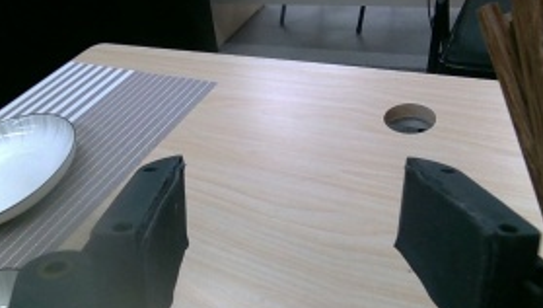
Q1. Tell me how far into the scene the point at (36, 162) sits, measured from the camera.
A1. 472 mm.

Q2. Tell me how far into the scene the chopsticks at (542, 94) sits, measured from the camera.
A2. 136 mm.

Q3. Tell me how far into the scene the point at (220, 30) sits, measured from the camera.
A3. 2082 mm.

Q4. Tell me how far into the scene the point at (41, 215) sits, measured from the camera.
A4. 413 mm.

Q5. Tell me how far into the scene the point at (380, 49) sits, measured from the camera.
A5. 1830 mm.

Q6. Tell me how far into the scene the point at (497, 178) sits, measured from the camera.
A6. 354 mm.

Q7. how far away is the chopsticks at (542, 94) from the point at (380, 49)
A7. That's roughly 1787 mm.

